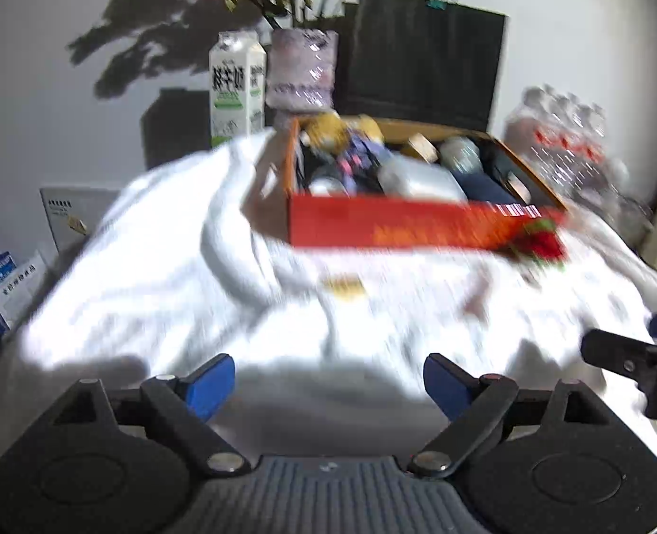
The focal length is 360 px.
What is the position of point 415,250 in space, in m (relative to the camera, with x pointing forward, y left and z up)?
(0.371, -0.093, 0.018)

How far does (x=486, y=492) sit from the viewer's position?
0.047 metres

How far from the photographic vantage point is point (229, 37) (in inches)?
18.76

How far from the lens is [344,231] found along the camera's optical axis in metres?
0.348

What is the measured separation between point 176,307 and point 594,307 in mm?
421

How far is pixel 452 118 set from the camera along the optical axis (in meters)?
0.529

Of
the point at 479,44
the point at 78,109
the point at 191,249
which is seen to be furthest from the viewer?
the point at 78,109

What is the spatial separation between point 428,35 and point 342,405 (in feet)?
1.814

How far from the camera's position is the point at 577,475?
4.5cm

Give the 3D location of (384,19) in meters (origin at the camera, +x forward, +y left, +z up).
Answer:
(0.468, -0.090, 0.402)

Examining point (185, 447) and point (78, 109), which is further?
point (78, 109)

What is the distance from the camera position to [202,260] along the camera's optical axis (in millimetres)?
338

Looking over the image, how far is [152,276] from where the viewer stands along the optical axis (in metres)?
0.309

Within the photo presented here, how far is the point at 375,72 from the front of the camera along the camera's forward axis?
1.693ft

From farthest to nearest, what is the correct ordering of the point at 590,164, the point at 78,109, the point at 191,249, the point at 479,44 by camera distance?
the point at 78,109
the point at 590,164
the point at 479,44
the point at 191,249

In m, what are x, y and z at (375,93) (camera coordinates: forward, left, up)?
(0.534, -0.077, 0.287)

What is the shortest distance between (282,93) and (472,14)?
350 mm

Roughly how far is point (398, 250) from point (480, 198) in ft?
0.387

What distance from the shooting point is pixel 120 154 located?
78.3cm

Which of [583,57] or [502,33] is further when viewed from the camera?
[583,57]

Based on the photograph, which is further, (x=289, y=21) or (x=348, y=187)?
(x=289, y=21)

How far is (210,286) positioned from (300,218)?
10.5 cm

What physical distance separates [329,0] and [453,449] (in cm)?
71.4
